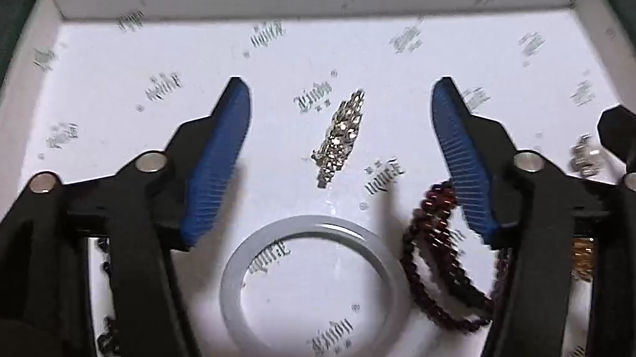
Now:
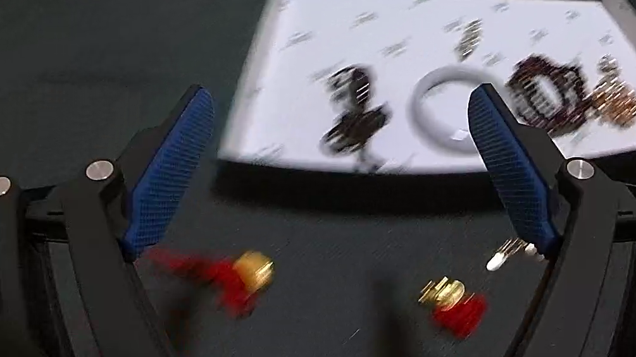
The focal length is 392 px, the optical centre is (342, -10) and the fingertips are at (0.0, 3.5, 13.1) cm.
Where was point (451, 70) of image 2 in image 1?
[302, 223]
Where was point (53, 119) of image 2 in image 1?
out of view
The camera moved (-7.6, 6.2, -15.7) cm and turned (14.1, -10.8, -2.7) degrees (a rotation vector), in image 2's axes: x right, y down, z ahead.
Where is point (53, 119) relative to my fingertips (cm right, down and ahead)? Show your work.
Match in image 1: out of view, so can't triangulate
Depth by eye ≈ 21.3 cm
Right of the camera ≈ -20.7 cm
Down from the camera ≈ 9.3 cm
From the fingertips = (right, down, depth) - fingertips = (-20.7, 9.3, 21.3) - (0.0, 3.5, 13.1) = (-20.7, 5.8, 8.2) cm
Is that point where the fingertips would close? no
